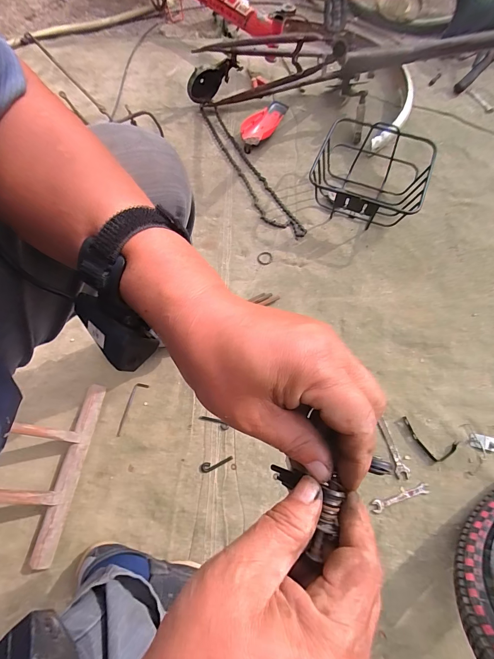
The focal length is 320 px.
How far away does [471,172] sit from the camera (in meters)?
0.830

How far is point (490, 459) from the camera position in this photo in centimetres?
61.9

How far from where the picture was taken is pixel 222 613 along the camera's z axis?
135mm

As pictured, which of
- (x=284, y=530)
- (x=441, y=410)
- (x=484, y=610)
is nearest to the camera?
(x=284, y=530)

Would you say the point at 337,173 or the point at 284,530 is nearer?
the point at 284,530

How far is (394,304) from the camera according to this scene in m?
0.728

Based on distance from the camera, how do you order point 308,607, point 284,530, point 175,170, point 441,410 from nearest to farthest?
point 308,607
point 284,530
point 175,170
point 441,410

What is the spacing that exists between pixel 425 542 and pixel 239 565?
607 millimetres

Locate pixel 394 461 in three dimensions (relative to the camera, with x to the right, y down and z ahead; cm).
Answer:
(28.9, 25.7, 62.2)

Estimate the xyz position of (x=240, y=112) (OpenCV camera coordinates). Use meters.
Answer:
(-0.021, -0.652, 0.956)

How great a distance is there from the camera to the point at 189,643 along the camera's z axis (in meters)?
0.132

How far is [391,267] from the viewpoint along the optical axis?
757 millimetres

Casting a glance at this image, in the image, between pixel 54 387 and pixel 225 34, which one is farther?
pixel 225 34

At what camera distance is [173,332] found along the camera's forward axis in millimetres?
181

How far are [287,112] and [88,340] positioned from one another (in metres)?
0.817

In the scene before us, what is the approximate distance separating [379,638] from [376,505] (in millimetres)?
197

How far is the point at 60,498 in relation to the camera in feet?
1.917

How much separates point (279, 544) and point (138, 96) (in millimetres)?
1262

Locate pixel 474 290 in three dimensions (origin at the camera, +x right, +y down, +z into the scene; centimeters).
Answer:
(52.4, -9.0, 73.2)

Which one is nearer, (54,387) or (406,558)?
(406,558)

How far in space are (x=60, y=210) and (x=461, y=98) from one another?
1.137 metres

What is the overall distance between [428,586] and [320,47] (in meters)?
1.189

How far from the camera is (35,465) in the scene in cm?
62.7
